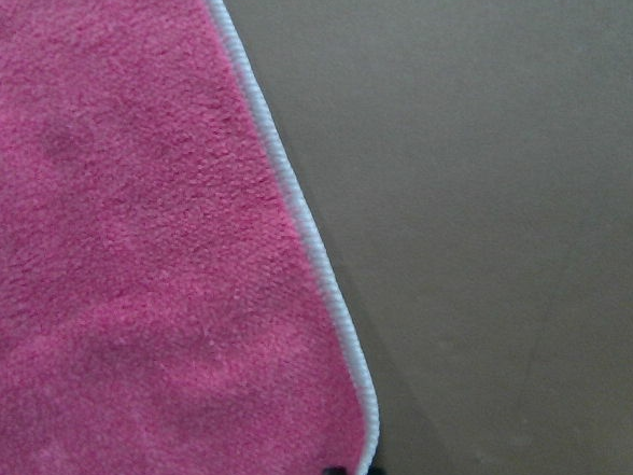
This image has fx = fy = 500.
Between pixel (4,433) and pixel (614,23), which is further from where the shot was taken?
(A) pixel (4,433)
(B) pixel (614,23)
(A)
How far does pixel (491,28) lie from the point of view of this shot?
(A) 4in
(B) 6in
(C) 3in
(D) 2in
(B)
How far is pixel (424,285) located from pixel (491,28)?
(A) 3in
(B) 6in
(A)
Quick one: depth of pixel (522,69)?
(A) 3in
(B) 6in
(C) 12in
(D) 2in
(B)
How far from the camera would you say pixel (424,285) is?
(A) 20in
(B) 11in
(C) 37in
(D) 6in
(D)
